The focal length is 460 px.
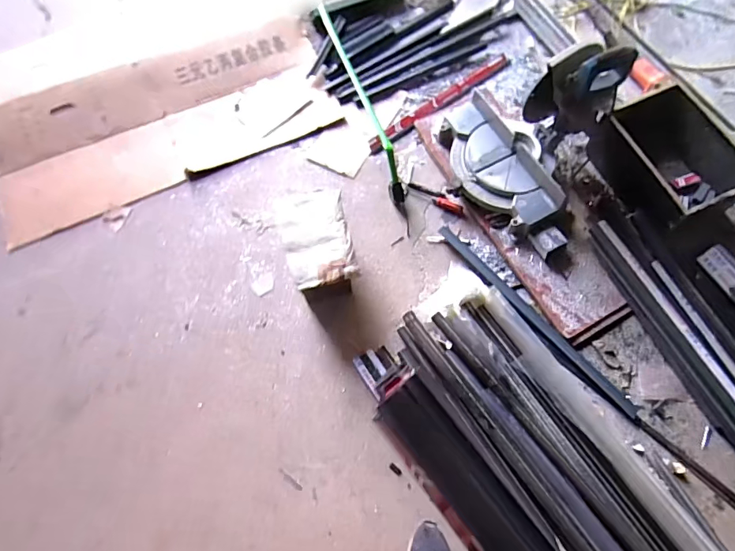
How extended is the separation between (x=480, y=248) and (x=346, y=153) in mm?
535

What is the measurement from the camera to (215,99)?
163.6 centimetres

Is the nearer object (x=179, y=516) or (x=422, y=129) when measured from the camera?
(x=179, y=516)

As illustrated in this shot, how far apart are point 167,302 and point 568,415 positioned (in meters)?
1.153

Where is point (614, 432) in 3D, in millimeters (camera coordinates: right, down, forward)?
(645, 410, 1149)

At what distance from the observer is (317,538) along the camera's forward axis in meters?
1.158

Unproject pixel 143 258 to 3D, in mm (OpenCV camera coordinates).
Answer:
(-661, -51, 1448)

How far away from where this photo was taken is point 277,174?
1.518m

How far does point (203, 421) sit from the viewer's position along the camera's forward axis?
1.272m

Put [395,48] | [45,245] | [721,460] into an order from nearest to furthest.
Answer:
[721,460] → [45,245] → [395,48]

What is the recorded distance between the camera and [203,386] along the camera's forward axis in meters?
1.311

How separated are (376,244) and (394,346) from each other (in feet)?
1.062

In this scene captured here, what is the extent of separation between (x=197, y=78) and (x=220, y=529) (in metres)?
1.393

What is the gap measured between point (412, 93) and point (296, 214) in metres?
0.653

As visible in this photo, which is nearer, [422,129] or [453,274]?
[453,274]

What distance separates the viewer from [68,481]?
4.064 ft

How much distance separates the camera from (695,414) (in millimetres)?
1156

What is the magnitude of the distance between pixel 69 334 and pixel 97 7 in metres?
1.234

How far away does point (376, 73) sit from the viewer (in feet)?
5.109

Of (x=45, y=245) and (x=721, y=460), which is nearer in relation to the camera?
(x=721, y=460)

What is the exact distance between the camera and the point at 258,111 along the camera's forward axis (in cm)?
159.9

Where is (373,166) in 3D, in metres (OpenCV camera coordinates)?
(0.025, -0.353, 1.495)

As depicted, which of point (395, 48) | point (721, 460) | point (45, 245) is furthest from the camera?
point (395, 48)
